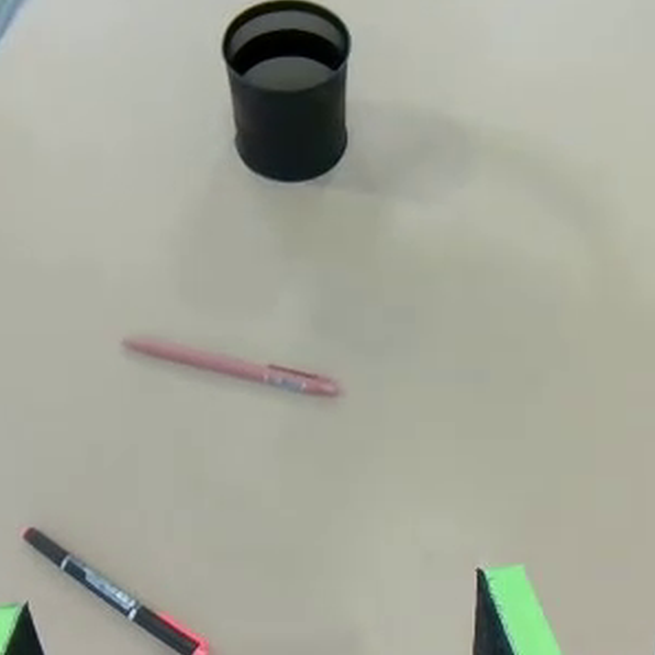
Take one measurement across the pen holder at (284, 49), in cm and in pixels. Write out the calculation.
Physical span ≈ 7.1 cm
Opposite edges: (231, 91), (343, 91)
Span in the image = 343 - 231 = 112 px
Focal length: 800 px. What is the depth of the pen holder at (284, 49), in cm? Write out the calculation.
Distance from the camera = focal length * physical span / span in the image = 800 * 7.1 / 112 = 50.7 cm
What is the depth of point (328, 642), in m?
0.45
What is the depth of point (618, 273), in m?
0.51
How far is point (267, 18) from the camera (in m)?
0.50
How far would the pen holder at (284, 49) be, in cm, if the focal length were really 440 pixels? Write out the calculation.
Distance from the camera = focal length * physical span / span in the image = 440 * 7.1 / 112 = 27.9 cm
